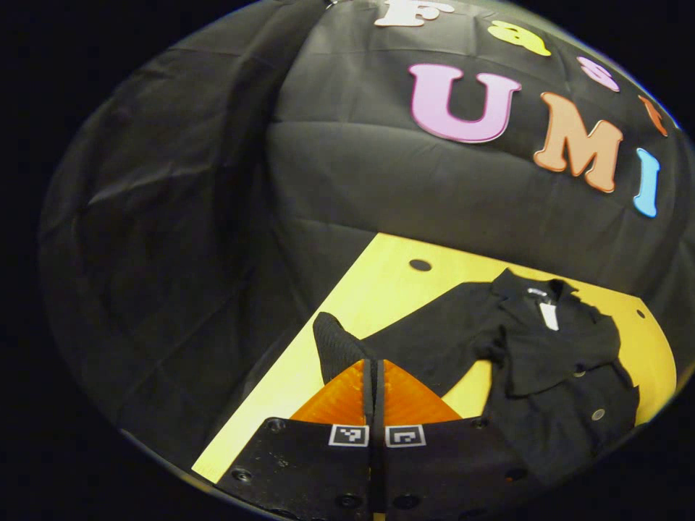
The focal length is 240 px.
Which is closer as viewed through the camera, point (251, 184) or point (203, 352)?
point (203, 352)

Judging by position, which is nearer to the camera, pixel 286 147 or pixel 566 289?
pixel 566 289

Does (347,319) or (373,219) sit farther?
(373,219)

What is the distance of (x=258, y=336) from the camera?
0.711 metres

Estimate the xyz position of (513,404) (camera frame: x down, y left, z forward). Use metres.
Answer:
(0.199, -0.191, 0.166)

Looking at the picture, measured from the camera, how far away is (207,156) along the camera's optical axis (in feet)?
1.345

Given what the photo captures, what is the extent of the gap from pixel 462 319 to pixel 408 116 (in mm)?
619

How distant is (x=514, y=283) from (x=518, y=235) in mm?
241

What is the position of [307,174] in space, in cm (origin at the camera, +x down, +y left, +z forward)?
(-31.1, 13.6, 68.4)

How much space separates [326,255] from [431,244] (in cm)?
35.6

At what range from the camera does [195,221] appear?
43.4 cm

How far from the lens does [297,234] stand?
794 mm

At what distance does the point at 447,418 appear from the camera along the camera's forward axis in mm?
67

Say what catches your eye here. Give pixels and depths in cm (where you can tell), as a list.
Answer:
- yellow table [384,289]: 40.9 cm
- ribbed cuff [332,347]
- black buttoned garment [551,362]

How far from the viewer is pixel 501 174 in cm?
49.5

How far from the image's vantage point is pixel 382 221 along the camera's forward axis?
26.76 inches

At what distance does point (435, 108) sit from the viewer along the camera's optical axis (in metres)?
0.484

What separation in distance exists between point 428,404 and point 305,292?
2.788 ft
